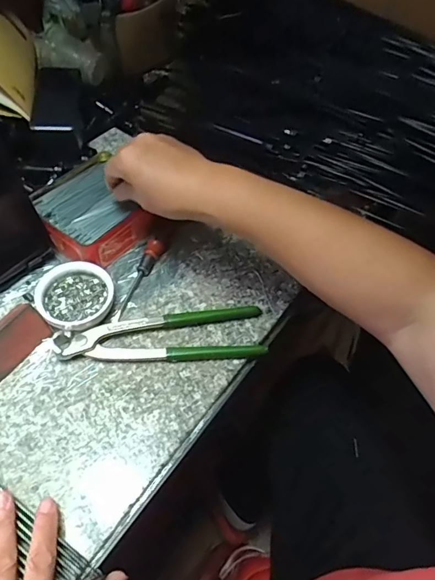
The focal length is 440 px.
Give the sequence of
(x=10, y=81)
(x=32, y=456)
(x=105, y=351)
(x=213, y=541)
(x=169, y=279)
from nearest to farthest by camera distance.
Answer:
(x=32, y=456), (x=105, y=351), (x=169, y=279), (x=10, y=81), (x=213, y=541)

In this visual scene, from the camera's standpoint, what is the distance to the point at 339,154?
59.5 centimetres

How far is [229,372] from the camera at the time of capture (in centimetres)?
42.2

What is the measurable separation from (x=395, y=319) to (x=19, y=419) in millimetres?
325

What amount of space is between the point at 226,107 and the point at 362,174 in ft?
0.739

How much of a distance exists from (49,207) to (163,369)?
216mm

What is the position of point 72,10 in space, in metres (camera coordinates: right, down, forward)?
(-0.210, -0.404, 0.637)

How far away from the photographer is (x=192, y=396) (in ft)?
1.331

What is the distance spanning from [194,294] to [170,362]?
8.4 centimetres

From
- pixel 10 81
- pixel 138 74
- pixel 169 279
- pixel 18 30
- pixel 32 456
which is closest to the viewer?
pixel 32 456

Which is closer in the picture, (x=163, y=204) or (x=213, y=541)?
(x=163, y=204)

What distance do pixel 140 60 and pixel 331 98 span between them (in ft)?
1.108

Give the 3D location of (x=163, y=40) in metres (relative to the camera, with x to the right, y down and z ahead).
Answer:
(-0.093, -0.427, 0.752)

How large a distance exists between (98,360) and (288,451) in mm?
337

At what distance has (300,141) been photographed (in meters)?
0.605

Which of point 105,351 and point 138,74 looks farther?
point 138,74

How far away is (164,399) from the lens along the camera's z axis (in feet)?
1.318

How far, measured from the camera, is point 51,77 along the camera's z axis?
22.18 inches

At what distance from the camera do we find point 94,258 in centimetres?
45.9

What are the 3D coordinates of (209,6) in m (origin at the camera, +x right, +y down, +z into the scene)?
(-0.012, -0.440, 0.682)

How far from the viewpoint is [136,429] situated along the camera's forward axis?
0.383 meters

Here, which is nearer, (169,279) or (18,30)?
(169,279)

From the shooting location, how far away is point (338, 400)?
56.9 centimetres
